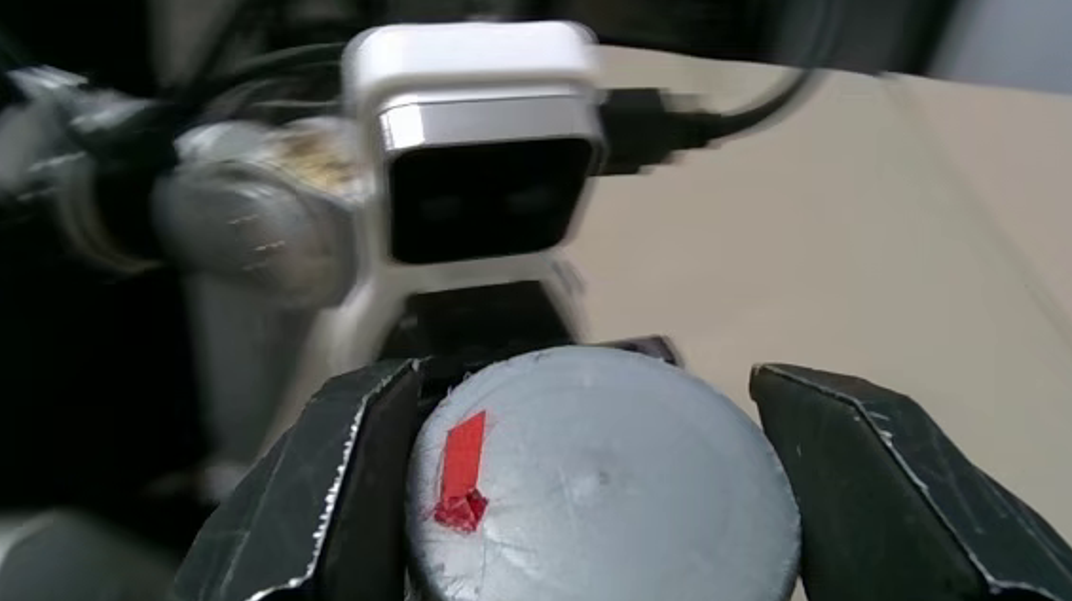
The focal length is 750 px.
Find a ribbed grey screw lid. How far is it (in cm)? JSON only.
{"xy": [621, 579], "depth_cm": 7.6}
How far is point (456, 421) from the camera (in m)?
0.09
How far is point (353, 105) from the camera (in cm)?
14.0
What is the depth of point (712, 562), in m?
0.08
